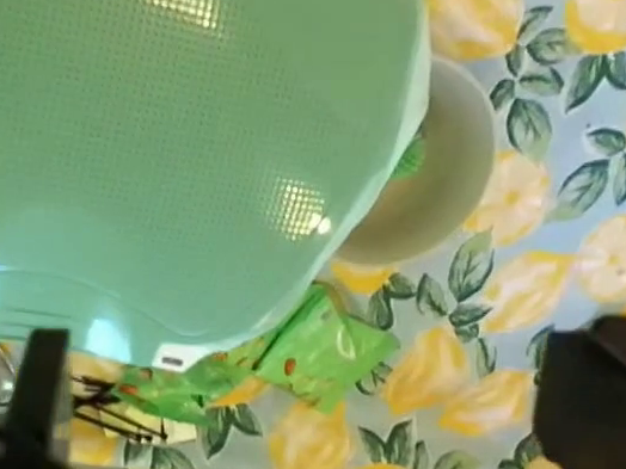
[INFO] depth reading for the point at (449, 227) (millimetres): 650
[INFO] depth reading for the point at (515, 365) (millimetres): 790
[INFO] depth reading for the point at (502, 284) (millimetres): 752
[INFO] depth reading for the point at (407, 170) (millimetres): 643
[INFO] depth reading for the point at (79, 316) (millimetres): 364
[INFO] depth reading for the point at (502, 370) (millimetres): 788
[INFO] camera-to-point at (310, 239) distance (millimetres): 392
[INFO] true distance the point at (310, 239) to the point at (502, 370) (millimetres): 441
